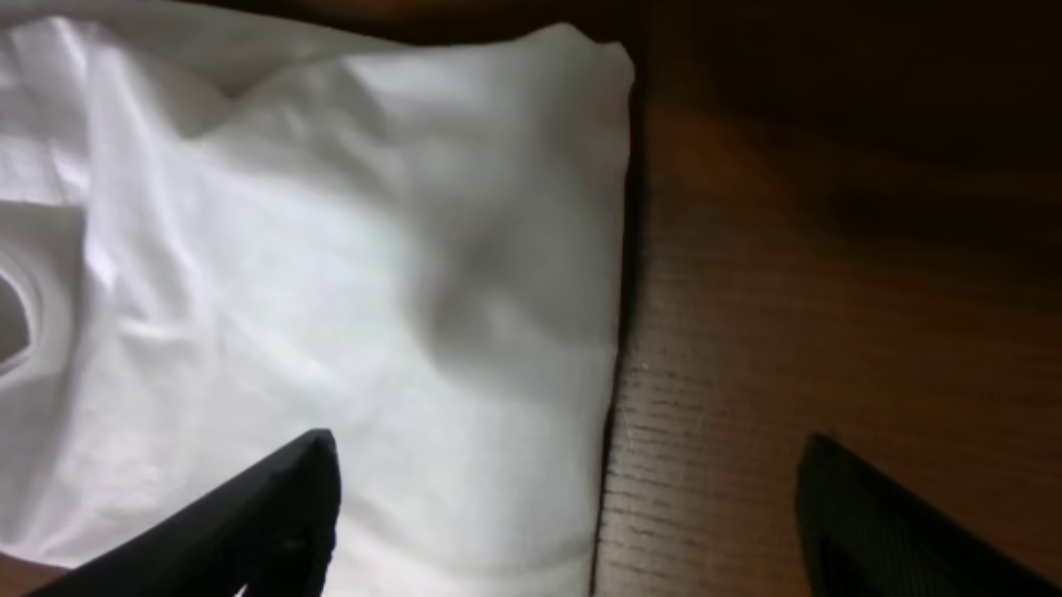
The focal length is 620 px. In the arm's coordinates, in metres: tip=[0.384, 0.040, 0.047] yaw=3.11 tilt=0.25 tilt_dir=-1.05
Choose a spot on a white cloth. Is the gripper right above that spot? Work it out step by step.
White cloth: pixel (295, 208)
Spot straight below the gripper: (589, 391)
Gap right in the image ≈ -0.055 m
Gap up in the image ≈ 0.038 m
Image right, in the arm's axes = (cos(yaw), sin(yaw)) = (cos(3.11), sin(3.11)) = (-1.000, 0.032)
Image up, in the arm's axes = (-sin(yaw), cos(yaw)) = (-0.032, -1.000)
Move = gap right · image right + gap up · image up = -0.055 · (-1.000, 0.032) + 0.038 · (-0.032, -1.000) = (0.054, -0.040) m
Goal = tip + move = (0.384, 0.040) + (0.054, -0.040) = (0.438, 0.000) m
Length of the move = √(0.054² + (-0.040)²) = 0.067 m
Lined up (within 0.02 m)? 0.067 ≥ 0.02, so no
